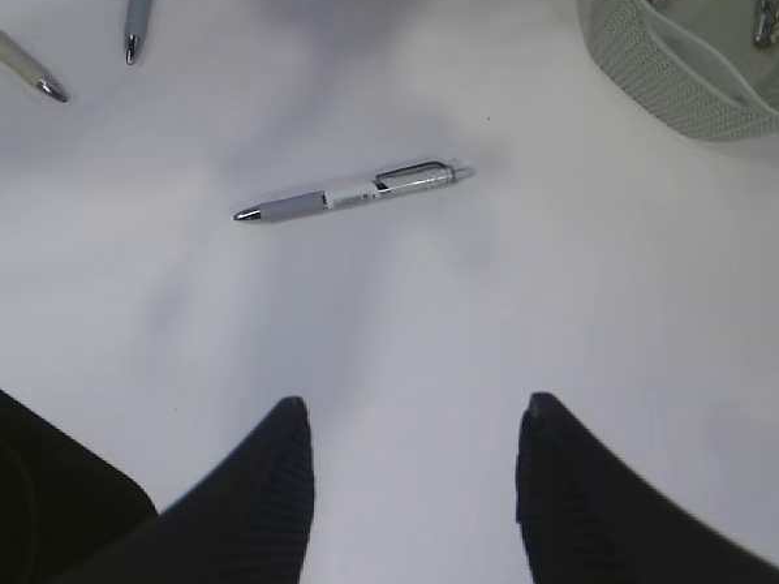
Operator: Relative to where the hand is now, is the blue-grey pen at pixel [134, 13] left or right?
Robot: Confirmed: left.
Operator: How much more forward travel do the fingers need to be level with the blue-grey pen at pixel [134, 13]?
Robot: The blue-grey pen at pixel [134, 13] is 0.321 m ahead.
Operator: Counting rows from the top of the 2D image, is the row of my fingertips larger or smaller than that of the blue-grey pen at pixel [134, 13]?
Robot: The row number is larger for the fingertips.
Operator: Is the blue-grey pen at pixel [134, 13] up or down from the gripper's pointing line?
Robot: To aim directly at the blue-grey pen at pixel [134, 13], the end effector must shift, in its own frame, up.
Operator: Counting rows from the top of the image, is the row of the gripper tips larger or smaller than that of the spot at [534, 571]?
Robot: The row number is smaller for the gripper tips.
